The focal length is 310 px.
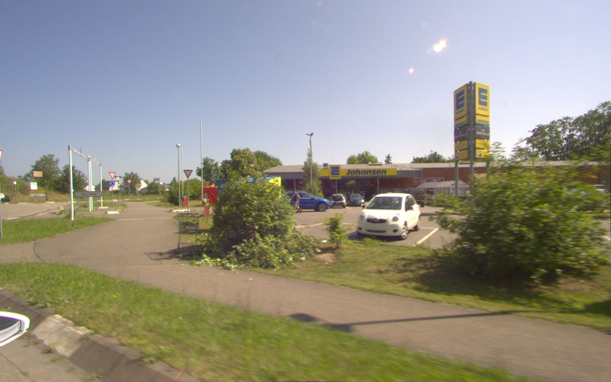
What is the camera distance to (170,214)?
2191cm

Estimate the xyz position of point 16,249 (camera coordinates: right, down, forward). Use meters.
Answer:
(-8.47, 1.47, 9.16)

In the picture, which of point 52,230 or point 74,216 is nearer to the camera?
point 52,230

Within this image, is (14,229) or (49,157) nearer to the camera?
(14,229)

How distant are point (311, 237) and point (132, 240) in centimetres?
622

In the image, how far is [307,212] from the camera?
2471 cm

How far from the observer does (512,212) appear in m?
5.88

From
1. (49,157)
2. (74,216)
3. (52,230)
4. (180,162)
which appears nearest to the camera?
(52,230)

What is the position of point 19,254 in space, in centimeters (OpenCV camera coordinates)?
(-763, 148, 832)

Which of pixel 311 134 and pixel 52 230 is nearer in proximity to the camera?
pixel 52 230

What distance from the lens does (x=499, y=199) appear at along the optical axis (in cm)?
603

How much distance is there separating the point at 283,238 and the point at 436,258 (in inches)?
162

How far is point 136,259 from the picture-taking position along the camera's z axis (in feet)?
26.6

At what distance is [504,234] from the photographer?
618 centimetres

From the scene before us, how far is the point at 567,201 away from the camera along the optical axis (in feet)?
20.3

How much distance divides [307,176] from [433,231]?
26.9 meters

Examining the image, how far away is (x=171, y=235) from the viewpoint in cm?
1244

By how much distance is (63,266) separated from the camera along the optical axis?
6961 mm

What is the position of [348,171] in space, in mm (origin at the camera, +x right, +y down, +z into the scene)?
(6514, -3766, 47773)

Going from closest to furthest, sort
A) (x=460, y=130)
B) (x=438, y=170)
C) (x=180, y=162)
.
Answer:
1. (x=460, y=130)
2. (x=180, y=162)
3. (x=438, y=170)

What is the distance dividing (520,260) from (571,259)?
4.10 ft

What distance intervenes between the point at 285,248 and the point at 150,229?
7.71 m

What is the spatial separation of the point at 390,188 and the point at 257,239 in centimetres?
4834
